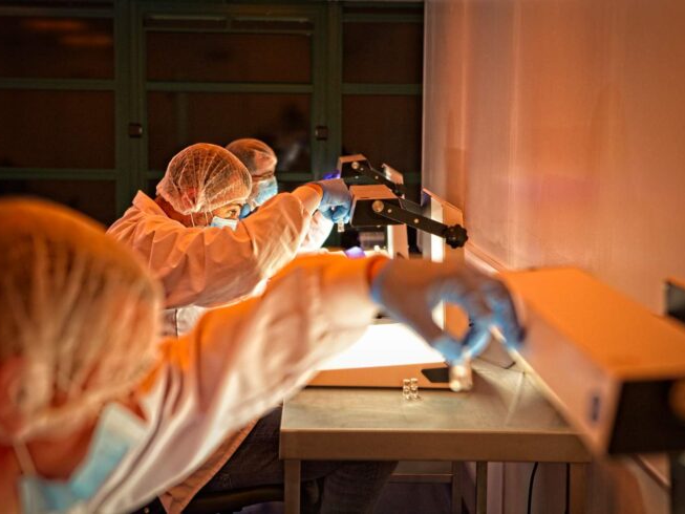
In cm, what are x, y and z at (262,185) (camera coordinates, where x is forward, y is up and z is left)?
(332, 27, 30)

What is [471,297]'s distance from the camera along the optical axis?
0.85 m

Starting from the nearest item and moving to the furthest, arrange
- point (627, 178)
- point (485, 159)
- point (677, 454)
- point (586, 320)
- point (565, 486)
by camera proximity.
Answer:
point (586, 320) → point (677, 454) → point (627, 178) → point (565, 486) → point (485, 159)

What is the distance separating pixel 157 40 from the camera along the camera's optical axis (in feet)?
15.1

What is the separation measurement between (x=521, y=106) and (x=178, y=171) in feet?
3.10

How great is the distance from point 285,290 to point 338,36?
3.74 m

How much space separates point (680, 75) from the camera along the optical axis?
130 cm

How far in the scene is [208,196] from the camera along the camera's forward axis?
247cm

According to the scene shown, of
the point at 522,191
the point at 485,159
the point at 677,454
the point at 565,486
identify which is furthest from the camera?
the point at 485,159

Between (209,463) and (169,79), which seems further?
(169,79)

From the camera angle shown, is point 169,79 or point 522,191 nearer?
point 522,191

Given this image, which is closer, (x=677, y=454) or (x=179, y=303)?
(x=677, y=454)

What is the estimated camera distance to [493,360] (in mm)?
2167

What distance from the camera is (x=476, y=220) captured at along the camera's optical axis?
286cm

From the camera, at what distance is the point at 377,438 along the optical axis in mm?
1658

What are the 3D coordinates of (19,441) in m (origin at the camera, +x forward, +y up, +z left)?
(0.90, -0.19, 0.33)

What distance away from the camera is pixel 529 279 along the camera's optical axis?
3.12 ft

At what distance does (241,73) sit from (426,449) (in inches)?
133

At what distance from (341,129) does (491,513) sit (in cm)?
247

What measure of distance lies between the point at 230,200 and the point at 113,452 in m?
1.61

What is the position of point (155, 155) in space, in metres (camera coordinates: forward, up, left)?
(4.67, 0.54, 0.99)

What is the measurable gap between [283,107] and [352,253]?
193 cm

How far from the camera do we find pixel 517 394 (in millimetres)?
1907
